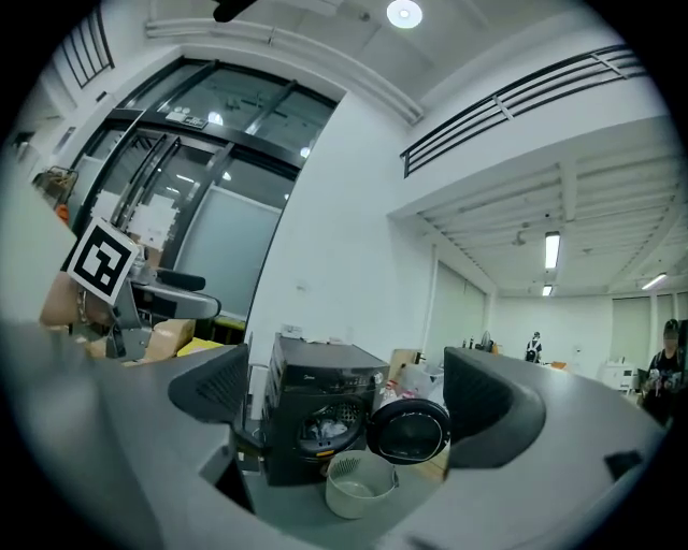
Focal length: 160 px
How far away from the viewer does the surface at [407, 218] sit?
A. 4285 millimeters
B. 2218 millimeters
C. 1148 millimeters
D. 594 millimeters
B.

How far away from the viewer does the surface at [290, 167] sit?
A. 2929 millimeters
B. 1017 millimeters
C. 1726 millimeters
C.

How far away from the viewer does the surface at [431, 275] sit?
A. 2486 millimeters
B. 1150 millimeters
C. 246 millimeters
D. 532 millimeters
A.

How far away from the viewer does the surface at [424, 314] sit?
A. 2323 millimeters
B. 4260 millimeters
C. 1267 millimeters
A.

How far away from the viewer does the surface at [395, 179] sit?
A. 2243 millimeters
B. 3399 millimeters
A.

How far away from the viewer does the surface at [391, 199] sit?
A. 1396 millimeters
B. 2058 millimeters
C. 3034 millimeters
B.

